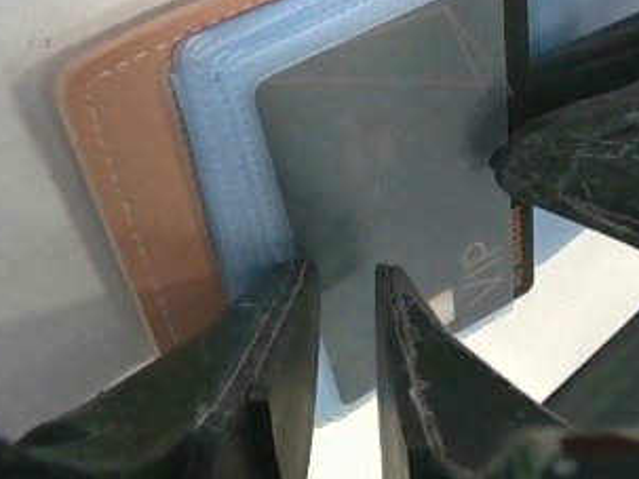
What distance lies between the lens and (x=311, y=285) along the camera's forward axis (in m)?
0.144

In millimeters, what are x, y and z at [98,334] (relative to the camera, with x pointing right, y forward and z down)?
(-36, 138, 15)

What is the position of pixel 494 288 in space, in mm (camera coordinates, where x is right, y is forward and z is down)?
(40, 187, 11)

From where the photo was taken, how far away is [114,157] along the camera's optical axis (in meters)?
0.122

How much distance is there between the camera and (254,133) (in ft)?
0.427

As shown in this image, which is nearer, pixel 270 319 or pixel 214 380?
pixel 214 380

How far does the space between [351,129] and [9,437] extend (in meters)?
0.074

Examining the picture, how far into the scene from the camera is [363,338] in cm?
17.0

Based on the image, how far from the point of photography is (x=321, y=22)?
0.128m

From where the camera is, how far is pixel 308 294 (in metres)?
0.142

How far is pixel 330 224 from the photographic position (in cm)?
14.9

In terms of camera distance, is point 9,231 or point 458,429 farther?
point 9,231

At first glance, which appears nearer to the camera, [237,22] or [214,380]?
[214,380]

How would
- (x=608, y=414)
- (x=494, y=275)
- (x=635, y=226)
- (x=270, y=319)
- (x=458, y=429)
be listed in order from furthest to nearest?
(x=608, y=414) > (x=494, y=275) > (x=635, y=226) > (x=270, y=319) > (x=458, y=429)

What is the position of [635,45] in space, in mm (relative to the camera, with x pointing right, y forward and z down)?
(63, 158, -38)

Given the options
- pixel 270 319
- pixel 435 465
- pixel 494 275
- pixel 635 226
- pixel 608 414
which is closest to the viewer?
pixel 435 465

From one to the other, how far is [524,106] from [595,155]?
0.067 ft

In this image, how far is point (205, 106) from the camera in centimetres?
12.3

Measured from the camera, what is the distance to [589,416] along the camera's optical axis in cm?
30.7

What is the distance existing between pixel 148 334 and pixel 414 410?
0.074m

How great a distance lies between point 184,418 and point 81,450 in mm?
12

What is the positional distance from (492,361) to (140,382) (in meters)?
0.164

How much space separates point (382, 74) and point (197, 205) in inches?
1.49
